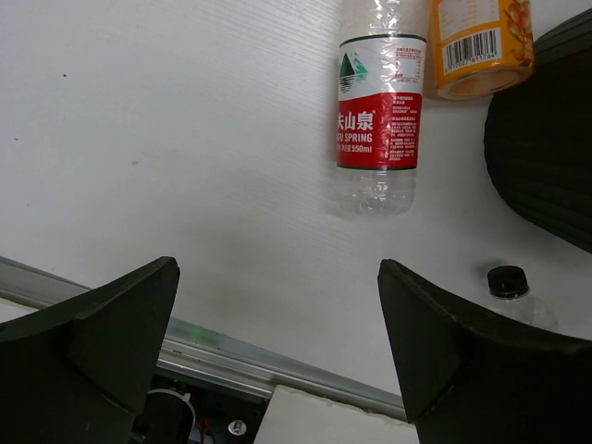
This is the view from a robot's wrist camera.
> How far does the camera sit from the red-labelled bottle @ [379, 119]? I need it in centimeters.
Approximately 25.3 cm.
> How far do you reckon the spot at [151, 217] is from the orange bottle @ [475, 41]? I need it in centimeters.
~29.1 cm
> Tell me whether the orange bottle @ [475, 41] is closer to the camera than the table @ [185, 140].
yes
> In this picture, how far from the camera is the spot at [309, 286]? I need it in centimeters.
It's about 35.1 cm away.
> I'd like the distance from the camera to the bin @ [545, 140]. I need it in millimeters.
Depth: 232 mm.
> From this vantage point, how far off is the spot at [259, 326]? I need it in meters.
That's 0.362 m.
